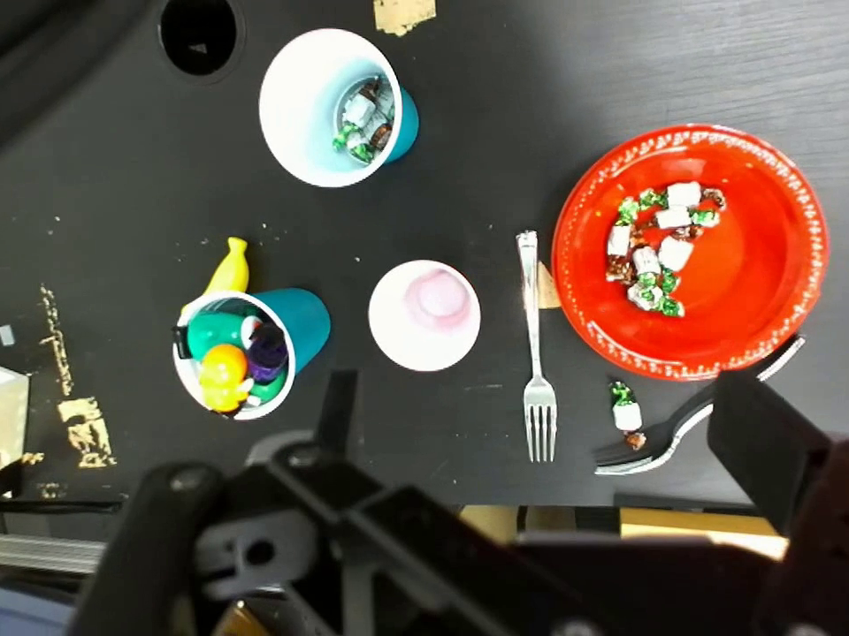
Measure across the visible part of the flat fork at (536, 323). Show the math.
Real size ≈ 19.9 cm
Opposite edges: (532, 230), (542, 462)
Size in pixels = √((542 - 532)² + (462 - 230)²) = 232 px
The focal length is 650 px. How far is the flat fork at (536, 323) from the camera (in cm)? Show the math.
Depth = focal length · real size / size in pixels = 650 · 19.9 / 232 = 55.8 cm
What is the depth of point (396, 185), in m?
0.537
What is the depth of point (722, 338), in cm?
47.4
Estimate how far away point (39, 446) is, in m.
0.696
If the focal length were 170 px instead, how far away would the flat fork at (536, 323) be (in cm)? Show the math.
Depth = focal length · real size / size in pixels = 170 · 19.9 / 232 = 14.6 cm
